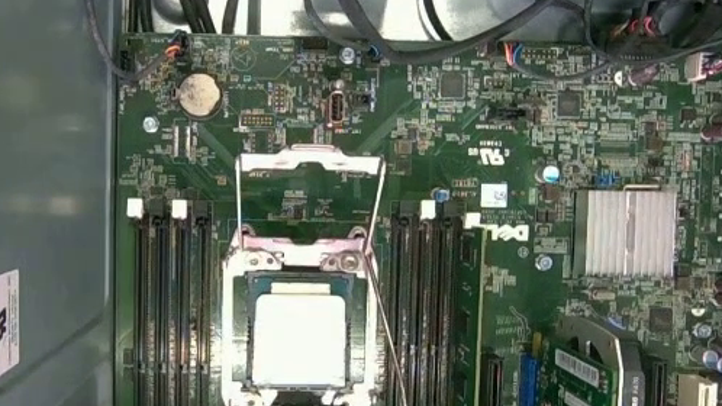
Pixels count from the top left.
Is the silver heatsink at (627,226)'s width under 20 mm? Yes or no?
No
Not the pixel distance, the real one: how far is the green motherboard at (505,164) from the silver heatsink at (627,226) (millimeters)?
66 mm
